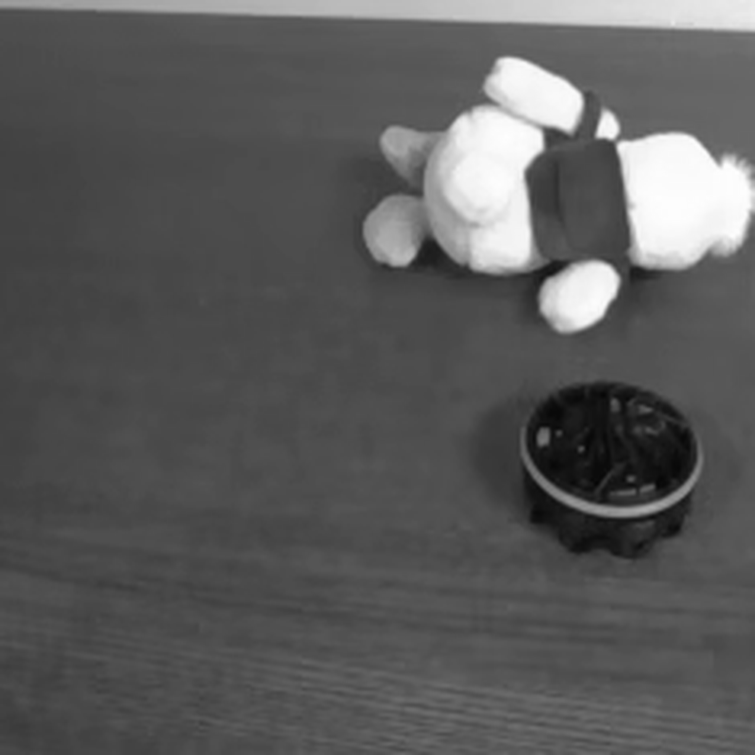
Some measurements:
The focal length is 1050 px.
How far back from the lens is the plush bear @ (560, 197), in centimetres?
Roughly 37.3 cm.
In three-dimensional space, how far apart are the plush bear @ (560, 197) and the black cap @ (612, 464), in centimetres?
Roughly 10.8 cm.
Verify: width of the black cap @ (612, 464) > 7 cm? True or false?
False.
